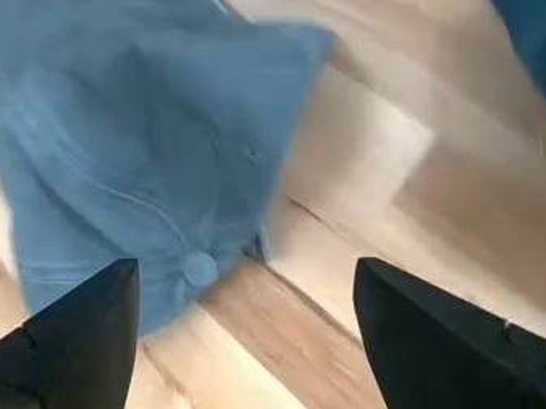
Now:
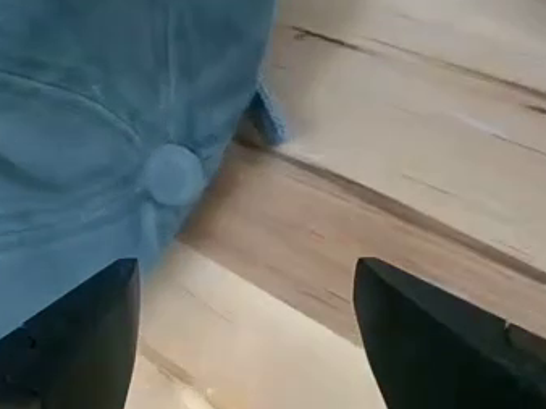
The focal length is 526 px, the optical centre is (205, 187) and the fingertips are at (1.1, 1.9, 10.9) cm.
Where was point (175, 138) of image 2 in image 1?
[206, 247]
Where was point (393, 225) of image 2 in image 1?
[323, 326]
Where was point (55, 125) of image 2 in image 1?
[137, 221]
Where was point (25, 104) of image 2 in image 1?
[123, 206]
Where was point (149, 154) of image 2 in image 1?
[188, 252]
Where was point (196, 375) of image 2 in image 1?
[187, 388]
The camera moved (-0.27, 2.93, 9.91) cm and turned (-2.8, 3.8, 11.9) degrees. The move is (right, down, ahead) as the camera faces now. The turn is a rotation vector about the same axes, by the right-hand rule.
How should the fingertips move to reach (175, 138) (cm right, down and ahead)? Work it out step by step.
In image 1: (206, 247)
Lens distortion: small
With the camera's turn undone = (206, 247) rotated by (2.8, -3.8, -11.9) degrees = (181, 223)
Shift in y = 223 - 138 = 85 px
Pixels from centre = 223 - 187 = 36 px
Depth = (focal length * move down - pixels from centre * move ahead) / shift = (526 * 2.93 - 36 * 9.91) / 85 = (1541.18 - 356.76) / 85 = 1184.42 / 85 = 13.9 cm
Right of the camera = (x - centre x) * depth / focal length = (175 - 205) * 13.9 / 526 = -0.8 cm
Down from the camera = (y - centre y) * depth / focal length = (138 - 187) * 13.9 / 526 = -1.3 cm
From the fingertips = (right, down, depth) - fingertips = (-0.8, -1.3, 13.9) - (1.1, 1.9, 10.9) = (-1.9, -3.2, 3.0) cm
Would the fingertips close on that exact spot? no
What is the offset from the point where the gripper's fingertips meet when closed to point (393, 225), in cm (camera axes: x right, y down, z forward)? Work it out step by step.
In image 1: (323, 326)
Lens distortion: small
With the camera's turn undone = (323, 326) rotated by (2.8, -3.8, -11.9) degrees = (309, 274)
Shift in x = 309 - 393 = -84 px
Pixels from centre = 309 - 205 = 104 px
Depth = (focal length * move right - pixels from centre * move ahead) / shift = (526 * (-0.27) - 104 * 9.91) / (-84) = (-142.02 - 1030.64) / (-84) = -1172.66 / (-84) = 14.0 cm
Right of the camera = (x - centre x) * depth / focal length = (393 - 205) * 14.0 / 526 = 5.0 cm
Down from the camera = (y - centre y) * depth / focal length = (225 - 187) * 14.0 / 526 = 1.0 cm
From the fingertips = (right, down, depth) - fingertips = (5.0, 1.0, 14.0) - (1.1, 1.9, 10.9) = (3.9, -0.9, 3.1) cm
Would the fingertips close on that exact spot? no
